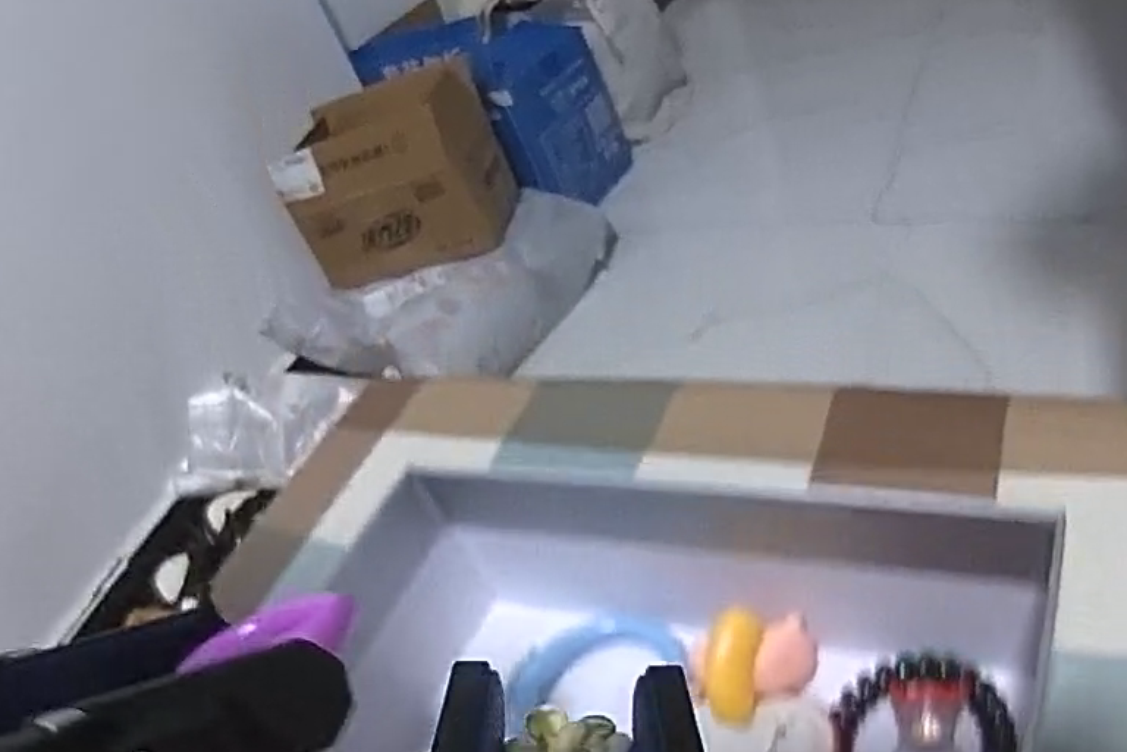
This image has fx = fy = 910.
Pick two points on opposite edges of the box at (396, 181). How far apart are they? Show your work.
True size: about 29.1 cm
Opposite edges: (297, 225), (495, 139)
Size in the image = sqrt((495 - 297)^2 + (225 - 139)^2) = 216 px
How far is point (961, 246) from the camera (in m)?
1.044
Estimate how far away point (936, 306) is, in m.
0.984
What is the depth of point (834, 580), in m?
0.216
